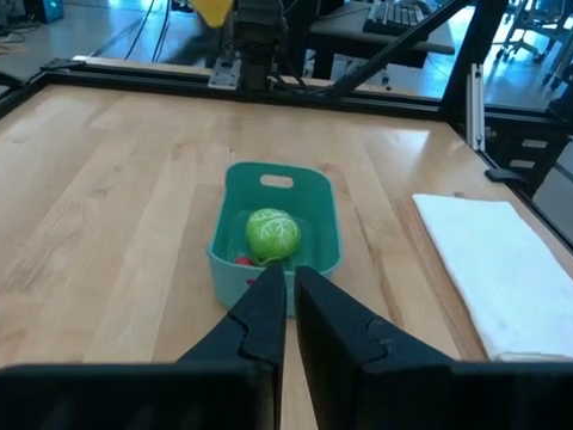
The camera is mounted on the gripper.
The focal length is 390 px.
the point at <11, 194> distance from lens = 38.3 centimeters
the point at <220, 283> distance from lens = 29.6 centimeters
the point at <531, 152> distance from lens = 74.9 centimeters
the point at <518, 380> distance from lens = 3.7 centimeters
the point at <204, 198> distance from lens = 42.4 centimeters
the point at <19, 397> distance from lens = 3.3 centimeters
